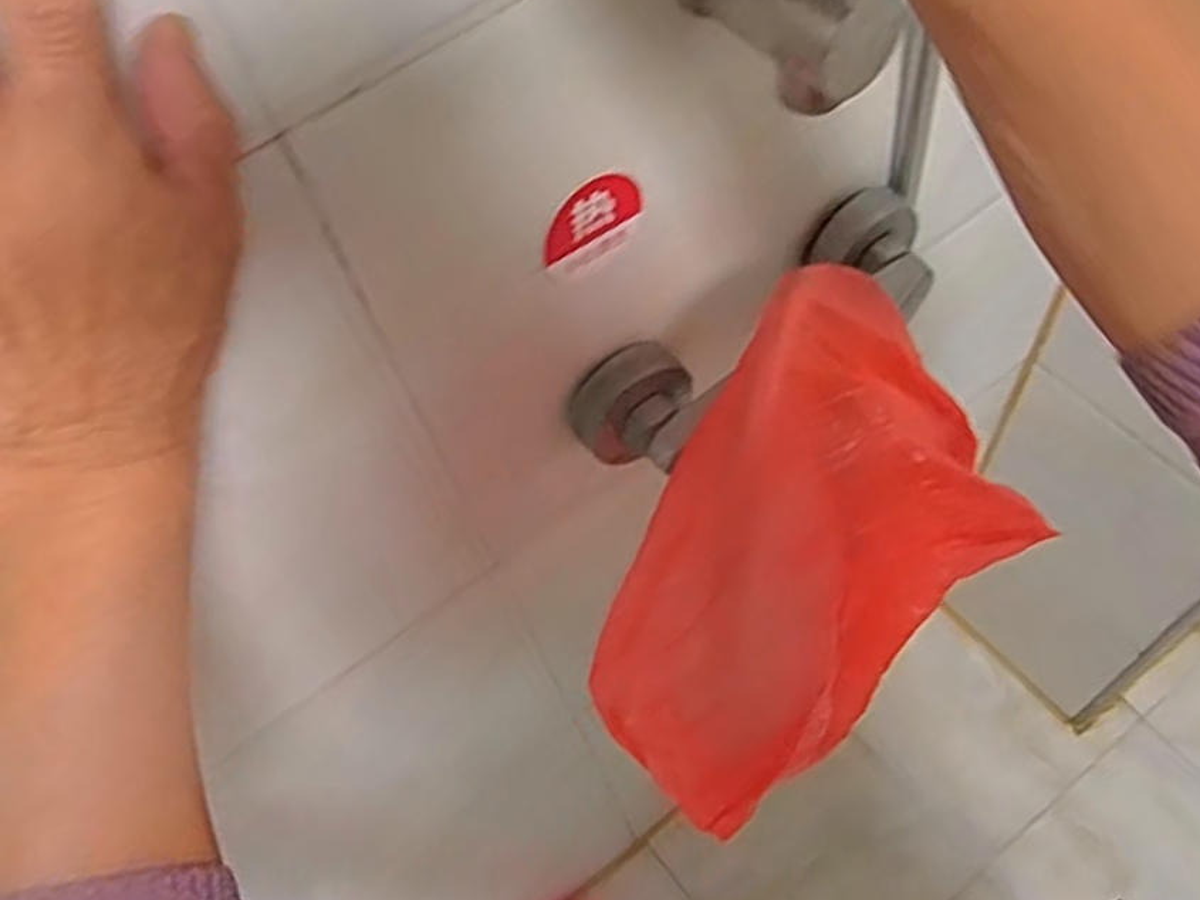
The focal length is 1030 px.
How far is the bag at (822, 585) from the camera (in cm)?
43.0
